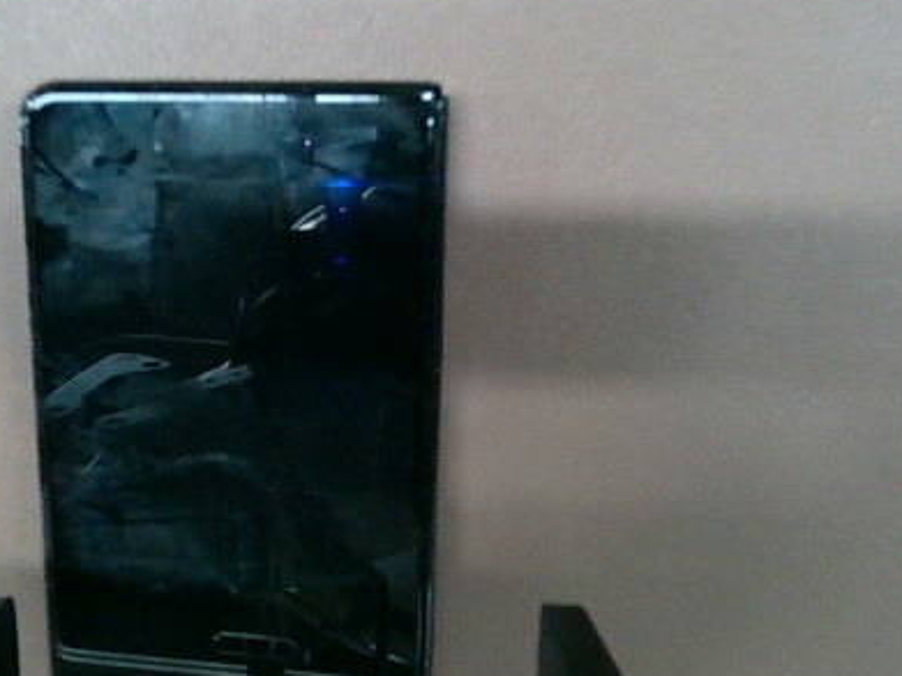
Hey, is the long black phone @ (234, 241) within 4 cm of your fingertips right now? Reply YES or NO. NO.
